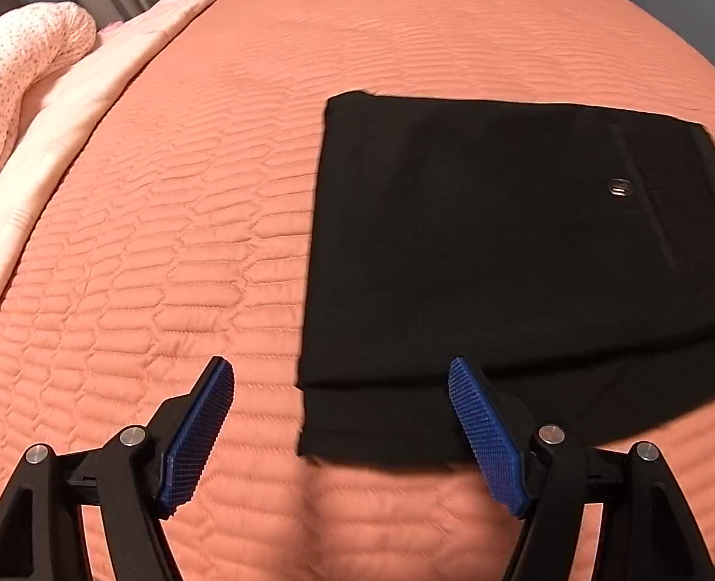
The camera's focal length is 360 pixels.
What's the z-distance of the spot at pixel 223,2 from the camera in centimetres? 72.1
depth check: the spot at pixel 198,454 vs the spot at pixel 423,378, which is farther spot at pixel 423,378
In terms of distance to the camera, which is greater: the spot at pixel 449,276 or the spot at pixel 183,243? spot at pixel 183,243
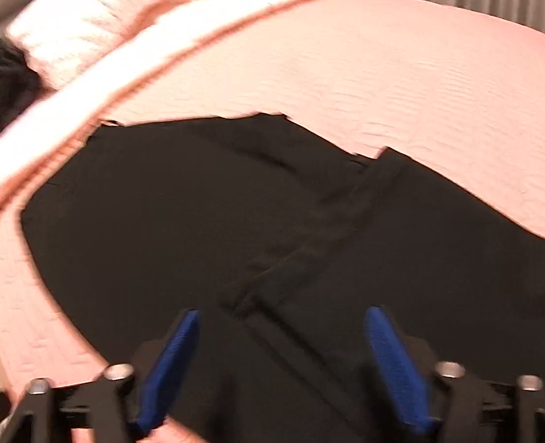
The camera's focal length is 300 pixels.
What's the z-distance of the spot at pixel 509,201 from the camera in centimetres? 20.7
depth check: the spot at pixel 254,278 vs the spot at pixel 423,364, which is farther spot at pixel 254,278
In terms of distance to the camera, which is greater: the spot at pixel 354,190 or the spot at pixel 399,89? spot at pixel 399,89
